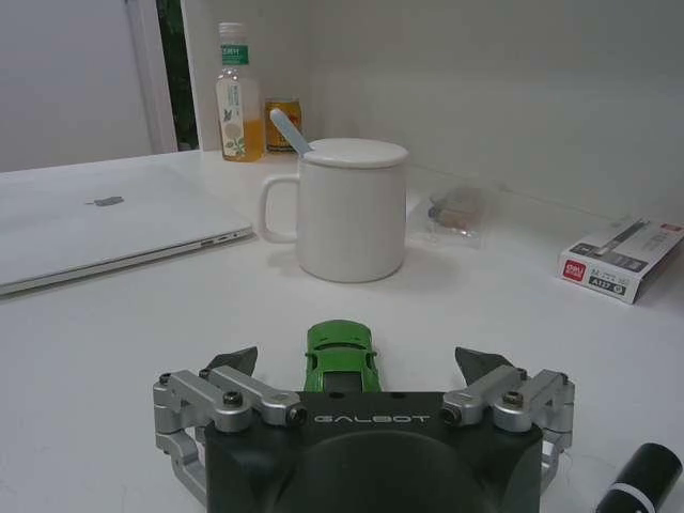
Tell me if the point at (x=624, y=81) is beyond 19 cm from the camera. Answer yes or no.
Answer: yes
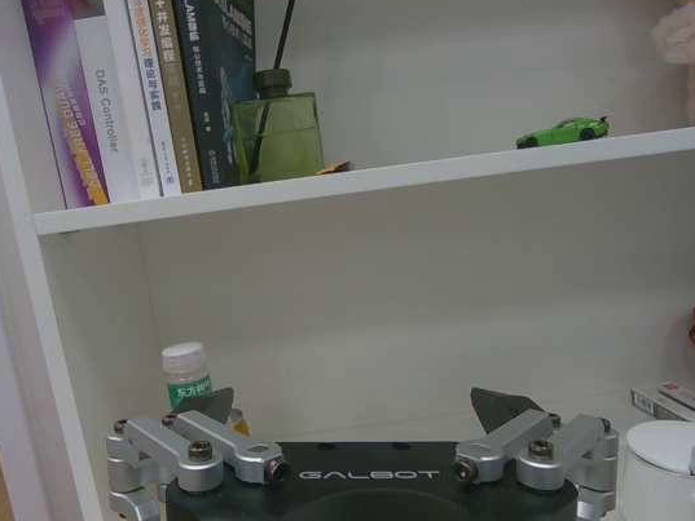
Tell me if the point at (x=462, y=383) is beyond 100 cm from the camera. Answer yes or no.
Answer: no
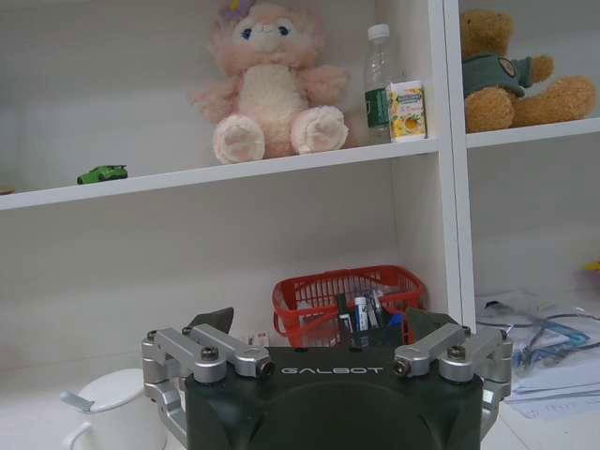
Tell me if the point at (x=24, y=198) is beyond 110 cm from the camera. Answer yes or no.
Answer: no
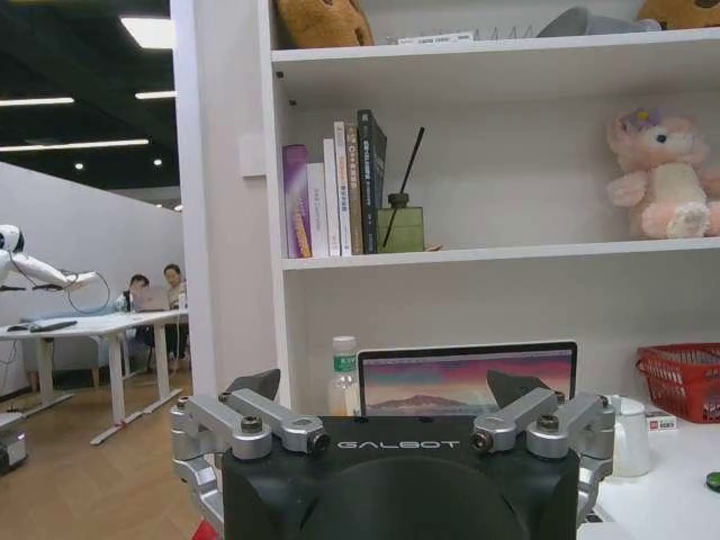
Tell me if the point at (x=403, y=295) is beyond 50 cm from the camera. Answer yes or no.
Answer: yes
